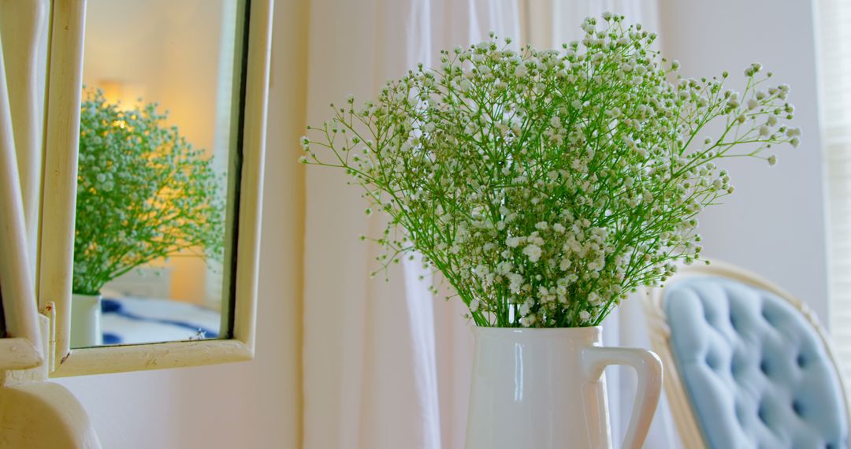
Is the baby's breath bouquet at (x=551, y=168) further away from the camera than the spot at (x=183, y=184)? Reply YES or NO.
NO.
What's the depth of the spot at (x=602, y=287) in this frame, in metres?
From the viewpoint of this photo, the spot at (x=602, y=287) is 1.047m away.
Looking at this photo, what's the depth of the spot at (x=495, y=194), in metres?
The depth at the spot at (x=495, y=194) is 1.064m.
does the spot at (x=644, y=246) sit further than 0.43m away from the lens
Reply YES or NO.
YES.
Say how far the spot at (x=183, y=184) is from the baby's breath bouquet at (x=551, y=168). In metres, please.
In the real scene, the spot at (x=183, y=184) and the baby's breath bouquet at (x=551, y=168) are separated by 0.399m, point to point.
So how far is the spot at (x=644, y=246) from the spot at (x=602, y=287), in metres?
The straight-line distance between the spot at (x=644, y=246) and the spot at (x=602, y=287) is 0.059m.
